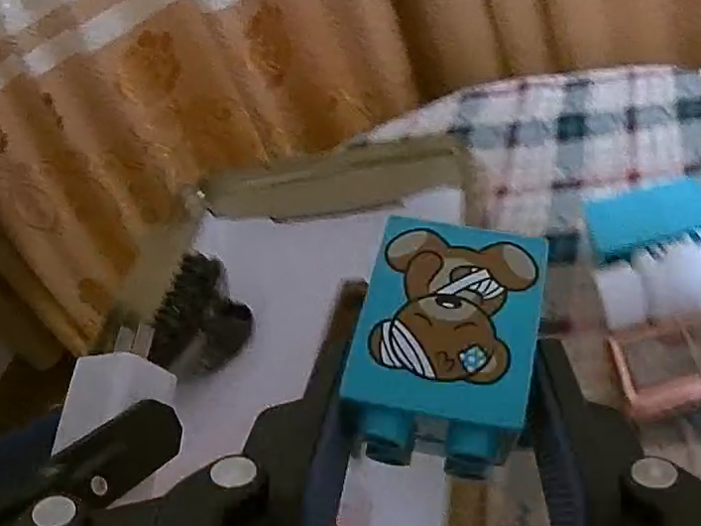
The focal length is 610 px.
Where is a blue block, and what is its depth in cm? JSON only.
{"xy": [438, 367], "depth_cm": 9.9}
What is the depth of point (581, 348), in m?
0.272
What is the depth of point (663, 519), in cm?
6.7
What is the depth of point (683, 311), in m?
0.247
